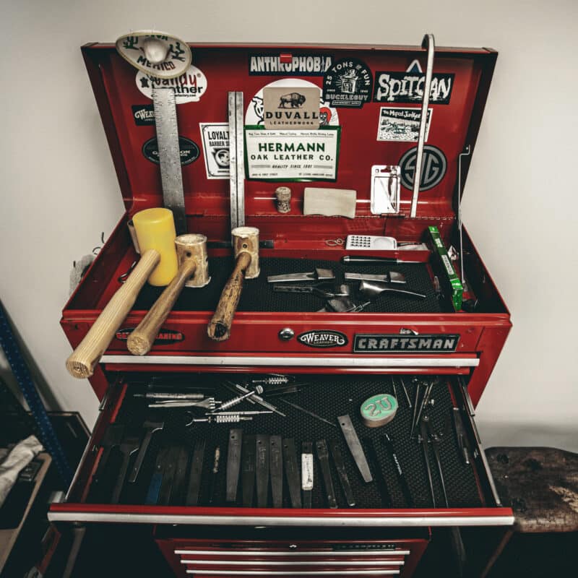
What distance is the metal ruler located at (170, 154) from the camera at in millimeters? 988
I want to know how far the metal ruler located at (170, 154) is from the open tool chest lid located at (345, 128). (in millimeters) 313
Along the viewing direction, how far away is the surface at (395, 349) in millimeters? 879
